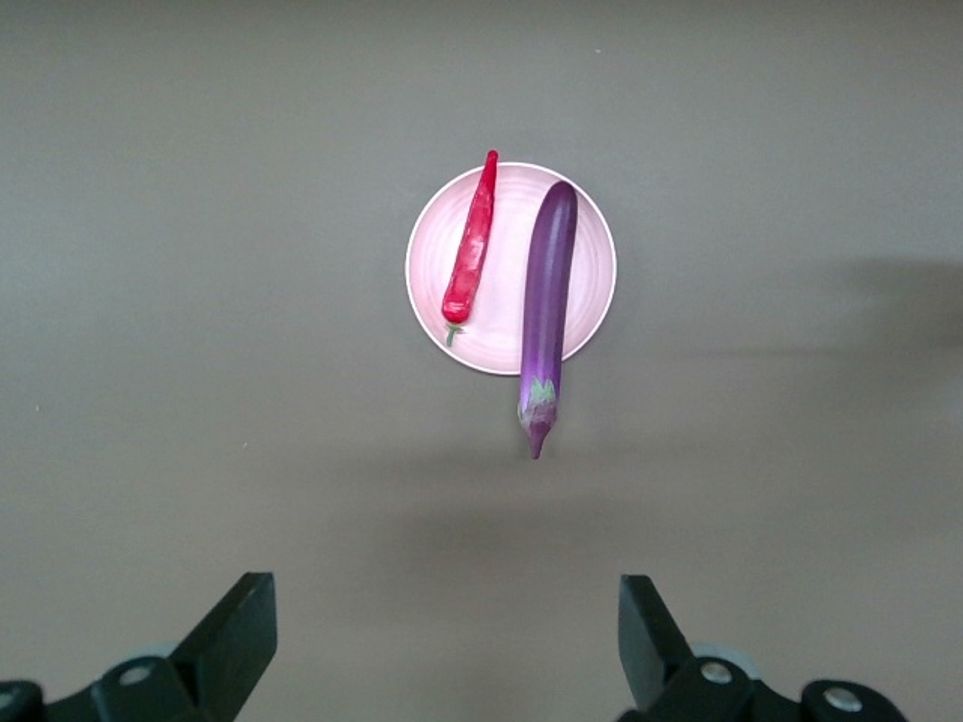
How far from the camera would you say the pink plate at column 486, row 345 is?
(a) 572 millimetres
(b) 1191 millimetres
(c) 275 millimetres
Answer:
a
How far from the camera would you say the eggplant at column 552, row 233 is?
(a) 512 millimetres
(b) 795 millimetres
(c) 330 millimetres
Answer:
a
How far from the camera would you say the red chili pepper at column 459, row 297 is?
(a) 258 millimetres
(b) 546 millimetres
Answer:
b
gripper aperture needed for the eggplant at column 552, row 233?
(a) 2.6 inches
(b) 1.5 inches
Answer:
b
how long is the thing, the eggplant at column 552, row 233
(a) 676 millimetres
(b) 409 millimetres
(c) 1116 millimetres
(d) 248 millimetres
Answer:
d
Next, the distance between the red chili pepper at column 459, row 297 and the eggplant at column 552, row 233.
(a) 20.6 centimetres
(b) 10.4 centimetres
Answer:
b
